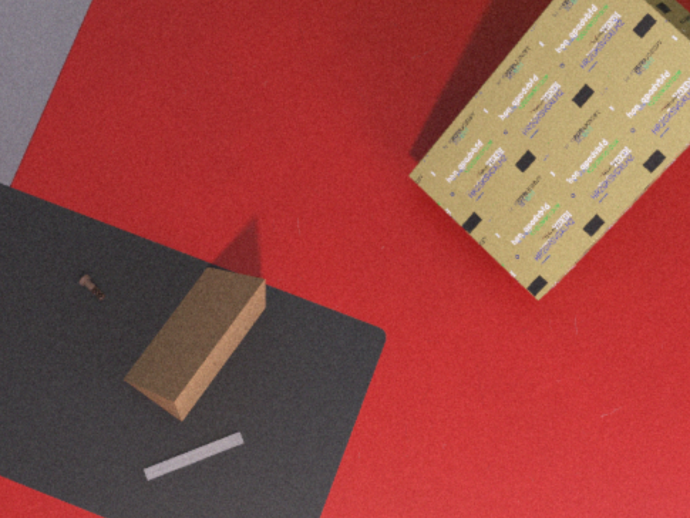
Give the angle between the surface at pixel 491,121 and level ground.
45°
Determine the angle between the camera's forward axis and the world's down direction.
15°
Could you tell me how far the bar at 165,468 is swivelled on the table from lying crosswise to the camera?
22°
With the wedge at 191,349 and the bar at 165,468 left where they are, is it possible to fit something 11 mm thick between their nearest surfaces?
Yes
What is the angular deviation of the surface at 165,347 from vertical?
30°
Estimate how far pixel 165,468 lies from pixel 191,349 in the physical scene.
103 mm
